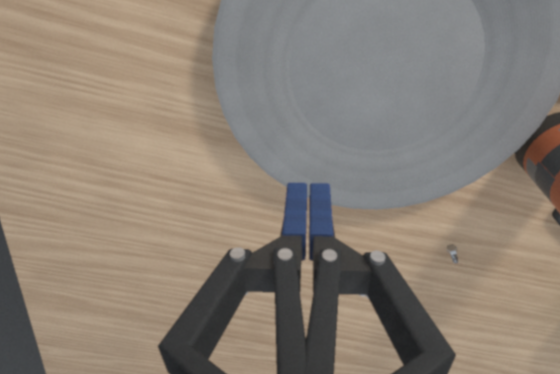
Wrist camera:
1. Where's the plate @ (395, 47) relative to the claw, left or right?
right
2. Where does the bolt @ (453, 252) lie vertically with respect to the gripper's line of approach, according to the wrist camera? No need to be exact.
down 18 cm
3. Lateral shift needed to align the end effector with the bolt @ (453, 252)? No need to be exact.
right 15 cm
